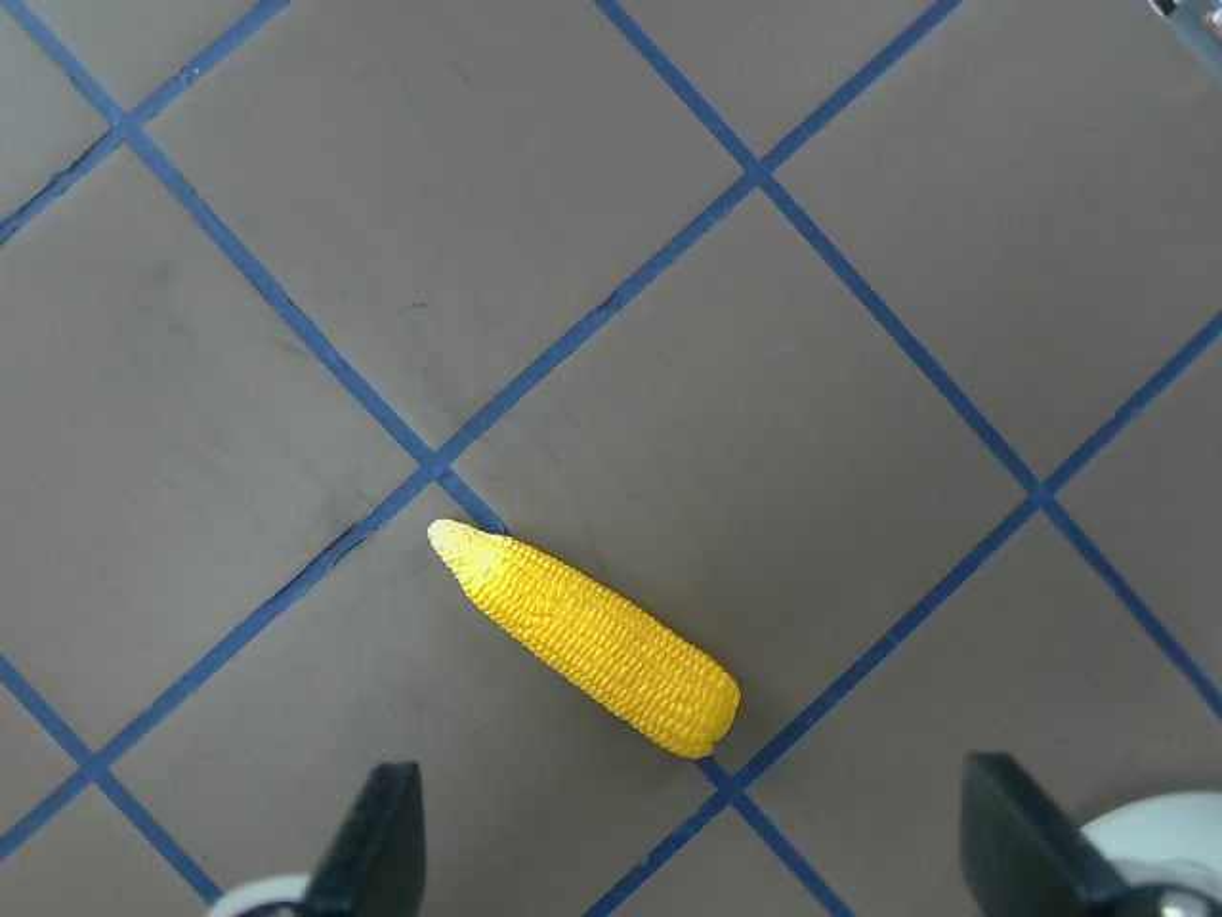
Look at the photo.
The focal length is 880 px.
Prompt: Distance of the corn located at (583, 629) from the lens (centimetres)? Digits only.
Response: 43.8

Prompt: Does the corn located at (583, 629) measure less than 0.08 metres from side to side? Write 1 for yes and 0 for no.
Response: 1

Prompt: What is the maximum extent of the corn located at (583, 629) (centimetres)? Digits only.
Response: 18.2

